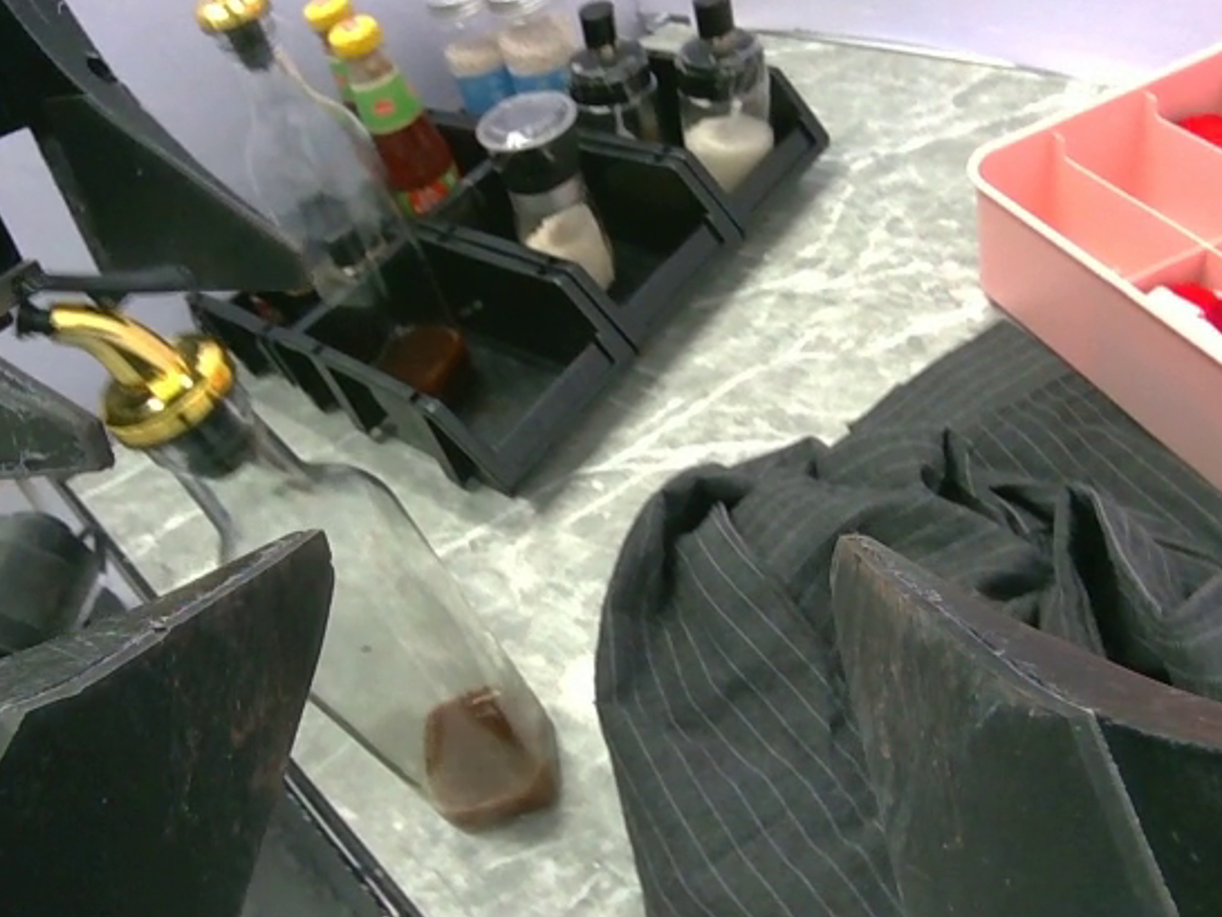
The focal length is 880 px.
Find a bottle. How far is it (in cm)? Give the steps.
Position in the image: (720, 66)
Edge pixels: (681, 94), (768, 86)
Span in pixels = √((768 − 681)² + (94 − 86)²) = 87 px
Real span ≈ 5.9 cm
Depth = focal length × real span ÷ span in pixels = 880 × 5.9 ÷ 87 = 59.7 cm
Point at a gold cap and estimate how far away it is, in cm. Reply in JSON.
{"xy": [353, 36], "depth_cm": 55.7}
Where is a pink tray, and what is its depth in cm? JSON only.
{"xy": [1106, 205], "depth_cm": 47.5}
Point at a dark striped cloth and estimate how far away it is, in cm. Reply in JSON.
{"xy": [996, 469], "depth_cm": 44.0}
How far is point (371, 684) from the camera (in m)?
0.290
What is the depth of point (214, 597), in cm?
11.1
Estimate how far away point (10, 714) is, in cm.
7.5
